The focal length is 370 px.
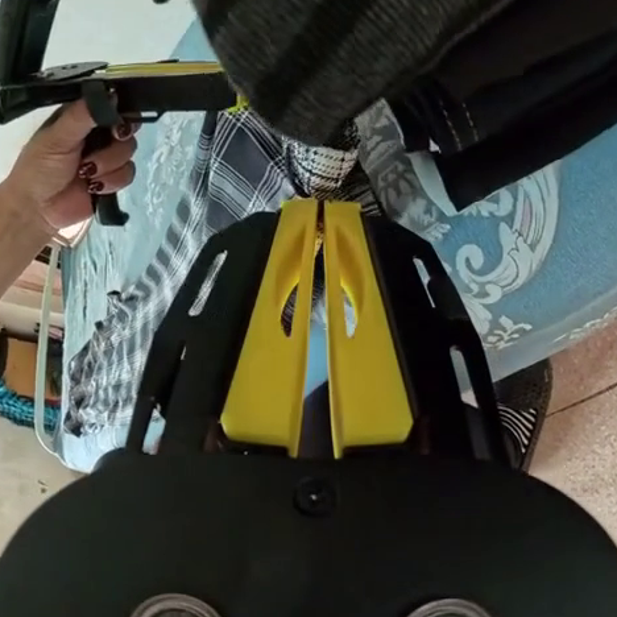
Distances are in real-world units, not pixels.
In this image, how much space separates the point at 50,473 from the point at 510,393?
2.877 metres

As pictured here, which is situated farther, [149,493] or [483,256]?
[483,256]

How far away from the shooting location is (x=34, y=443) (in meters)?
2.167

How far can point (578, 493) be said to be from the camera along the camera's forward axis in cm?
50.4

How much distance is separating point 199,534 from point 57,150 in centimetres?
23.8

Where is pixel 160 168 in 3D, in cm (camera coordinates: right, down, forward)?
(-23.6, -21.0, 52.2)

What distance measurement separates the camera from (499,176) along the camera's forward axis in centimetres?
13.9

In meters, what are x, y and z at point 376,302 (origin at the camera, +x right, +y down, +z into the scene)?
(0.015, -0.001, 0.084)

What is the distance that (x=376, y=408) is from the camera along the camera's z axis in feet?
0.226

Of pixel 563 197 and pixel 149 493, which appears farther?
pixel 563 197

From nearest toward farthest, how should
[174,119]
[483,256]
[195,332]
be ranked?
[195,332], [483,256], [174,119]

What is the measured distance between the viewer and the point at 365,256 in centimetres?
9.4

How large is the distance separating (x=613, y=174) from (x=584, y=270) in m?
0.048

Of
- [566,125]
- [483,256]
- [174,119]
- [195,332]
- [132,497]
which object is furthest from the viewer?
[174,119]

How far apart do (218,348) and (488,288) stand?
148 mm

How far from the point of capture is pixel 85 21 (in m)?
0.576

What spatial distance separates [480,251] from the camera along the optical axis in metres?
0.172

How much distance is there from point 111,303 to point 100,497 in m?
0.624

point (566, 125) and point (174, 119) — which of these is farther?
point (174, 119)

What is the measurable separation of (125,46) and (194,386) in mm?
944

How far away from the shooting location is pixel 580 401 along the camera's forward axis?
1.670ft

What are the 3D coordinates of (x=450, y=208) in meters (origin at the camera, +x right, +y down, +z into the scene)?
(0.074, -0.049, 0.177)

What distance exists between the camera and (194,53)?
52.4cm
